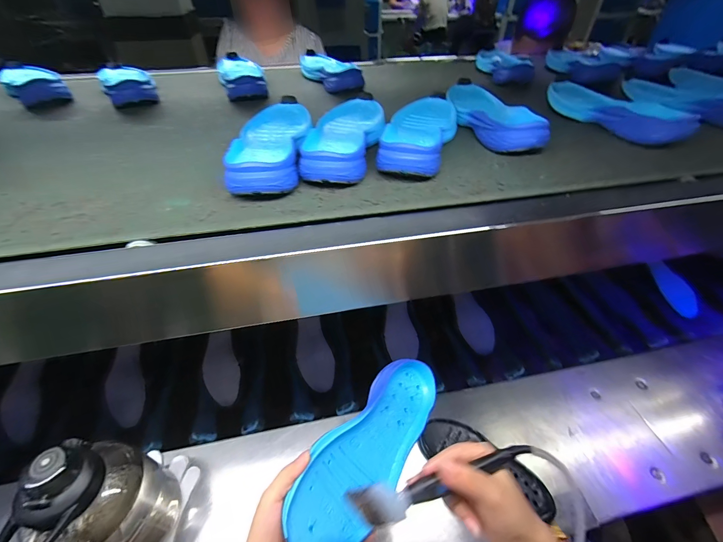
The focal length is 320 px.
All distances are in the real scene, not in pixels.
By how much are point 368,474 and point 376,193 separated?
319 mm

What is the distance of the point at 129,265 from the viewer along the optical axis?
0.289 m

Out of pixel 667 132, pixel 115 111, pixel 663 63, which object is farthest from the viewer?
pixel 663 63

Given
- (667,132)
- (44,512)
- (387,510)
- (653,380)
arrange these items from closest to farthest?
(387,510), (44,512), (667,132), (653,380)

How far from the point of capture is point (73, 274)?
278 mm

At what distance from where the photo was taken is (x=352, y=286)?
559 mm

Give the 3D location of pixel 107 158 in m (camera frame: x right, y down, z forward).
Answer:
(-0.358, -0.158, 0.449)

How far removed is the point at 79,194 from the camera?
1.248 ft

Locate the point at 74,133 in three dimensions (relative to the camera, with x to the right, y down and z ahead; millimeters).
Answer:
(-469, -226, 521)

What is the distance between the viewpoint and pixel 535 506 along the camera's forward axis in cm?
47.7

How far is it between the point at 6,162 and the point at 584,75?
42.80 inches

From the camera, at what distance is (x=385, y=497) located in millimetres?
275

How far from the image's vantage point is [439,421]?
558 millimetres

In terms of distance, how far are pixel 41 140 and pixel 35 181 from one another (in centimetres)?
16.8

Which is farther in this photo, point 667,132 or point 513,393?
point 513,393

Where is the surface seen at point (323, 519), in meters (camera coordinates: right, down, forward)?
(-0.037, 0.240, 0.308)

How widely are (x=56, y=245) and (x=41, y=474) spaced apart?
23.7 cm

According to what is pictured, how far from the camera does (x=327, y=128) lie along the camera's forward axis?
1.591 feet

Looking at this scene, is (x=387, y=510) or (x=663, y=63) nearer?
(x=387, y=510)

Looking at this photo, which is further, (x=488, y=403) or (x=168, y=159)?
(x=488, y=403)

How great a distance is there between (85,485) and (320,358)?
39.1cm

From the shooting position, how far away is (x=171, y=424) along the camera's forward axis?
62.4 centimetres

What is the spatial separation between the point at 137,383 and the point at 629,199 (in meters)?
0.835
